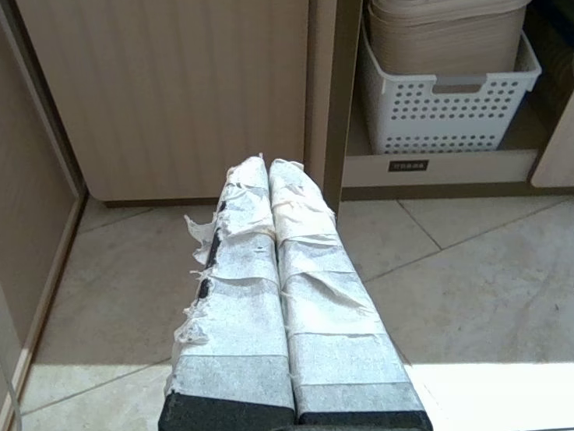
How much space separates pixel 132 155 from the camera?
927 mm

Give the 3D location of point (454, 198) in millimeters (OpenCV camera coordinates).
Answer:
(321, -34, 1029)

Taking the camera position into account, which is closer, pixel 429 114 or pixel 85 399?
pixel 85 399

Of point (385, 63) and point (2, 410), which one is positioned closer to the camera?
point (2, 410)

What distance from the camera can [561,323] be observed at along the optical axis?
84.3cm

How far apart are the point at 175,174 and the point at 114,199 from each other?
0.149 meters

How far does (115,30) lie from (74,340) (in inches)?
19.73

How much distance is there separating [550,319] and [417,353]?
22.3 centimetres

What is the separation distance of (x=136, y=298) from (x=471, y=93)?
0.661 meters

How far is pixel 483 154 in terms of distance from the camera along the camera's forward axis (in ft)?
3.145

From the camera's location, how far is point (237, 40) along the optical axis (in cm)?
76.9

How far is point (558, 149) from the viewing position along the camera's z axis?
92.3cm

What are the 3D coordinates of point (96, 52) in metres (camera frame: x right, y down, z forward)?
(-0.303, -0.259, 0.768)

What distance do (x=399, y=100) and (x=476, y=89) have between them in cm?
12.1

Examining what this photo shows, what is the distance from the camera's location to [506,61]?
84.3 centimetres

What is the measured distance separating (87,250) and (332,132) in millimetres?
558

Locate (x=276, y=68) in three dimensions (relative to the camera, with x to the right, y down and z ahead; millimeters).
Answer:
(-19, -236, 809)

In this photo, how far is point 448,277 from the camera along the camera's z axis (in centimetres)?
90.6

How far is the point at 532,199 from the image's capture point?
1027 mm

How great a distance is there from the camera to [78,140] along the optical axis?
892mm

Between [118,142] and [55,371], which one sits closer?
[55,371]
